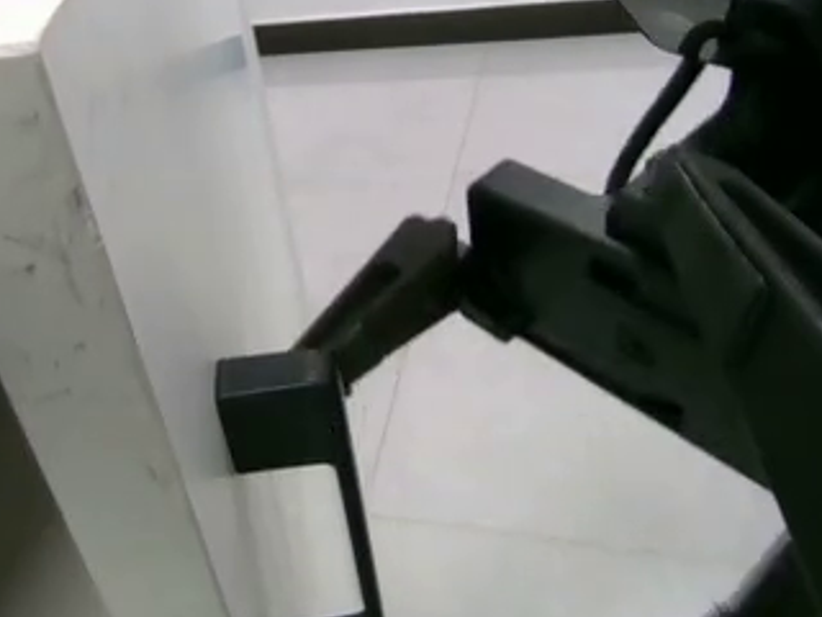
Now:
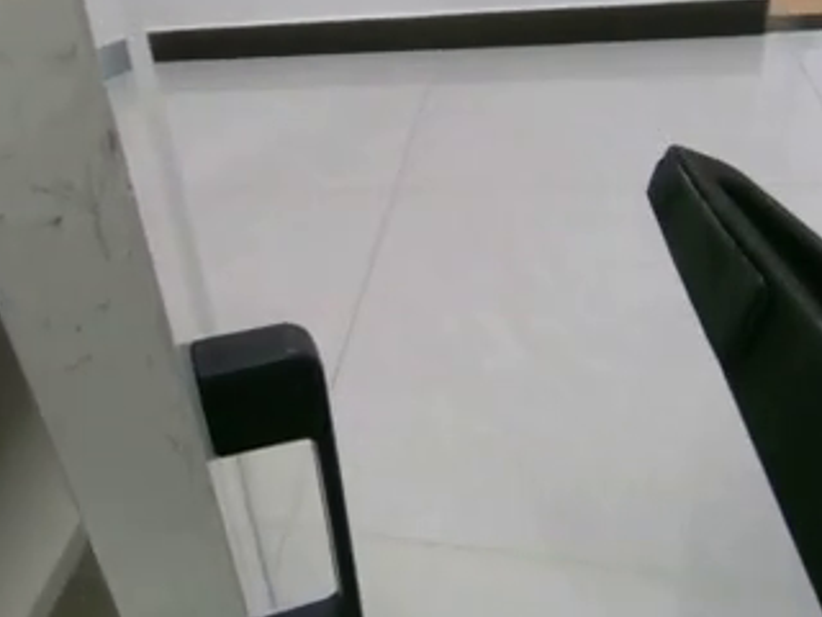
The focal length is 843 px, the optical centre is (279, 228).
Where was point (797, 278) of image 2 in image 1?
on the gripper
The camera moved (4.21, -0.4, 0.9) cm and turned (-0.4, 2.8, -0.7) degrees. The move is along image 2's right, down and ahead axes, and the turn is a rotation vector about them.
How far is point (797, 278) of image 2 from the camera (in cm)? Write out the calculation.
In image 1: it moves with the camera, so can't triangulate
Estimated depth ≈ 9.4 cm
